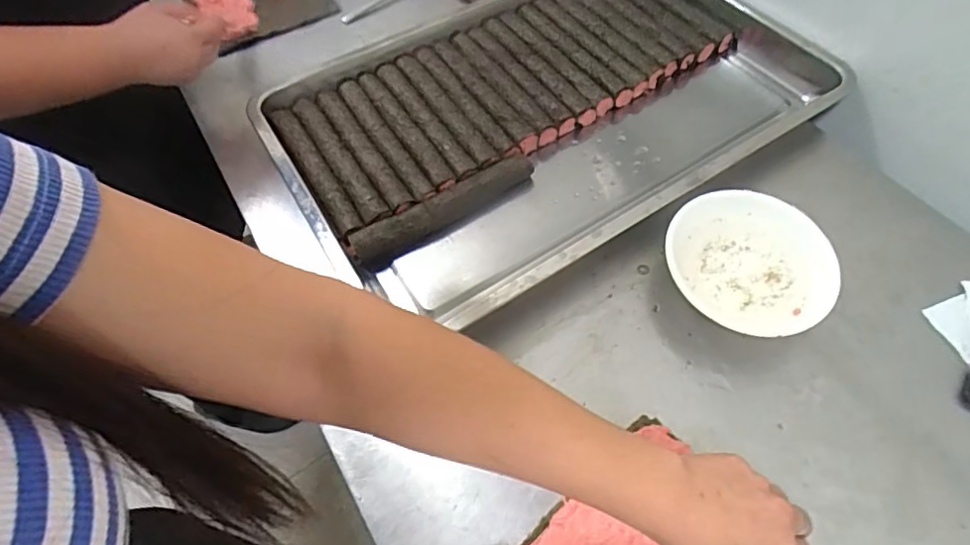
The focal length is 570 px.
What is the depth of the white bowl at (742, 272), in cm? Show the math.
Endpoints: (667, 263), (839, 263)
Physical span ≈ 15.8 cm
Span in the image = 839 − 667 = 172 px
Distance = focal length × physical span / span in the image = 570 × 15.8 / 172 = 52.4 cm
